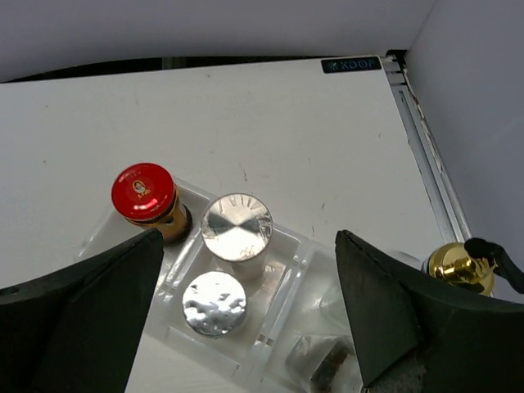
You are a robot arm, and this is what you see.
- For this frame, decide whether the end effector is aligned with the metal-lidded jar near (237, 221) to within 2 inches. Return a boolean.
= False
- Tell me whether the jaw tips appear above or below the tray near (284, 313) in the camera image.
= Above
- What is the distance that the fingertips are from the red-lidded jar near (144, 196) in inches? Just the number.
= 8.7
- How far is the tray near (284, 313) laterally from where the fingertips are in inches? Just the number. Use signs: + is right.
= 1.2
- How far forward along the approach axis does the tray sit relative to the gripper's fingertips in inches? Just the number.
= 1.8
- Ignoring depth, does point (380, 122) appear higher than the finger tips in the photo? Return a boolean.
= True
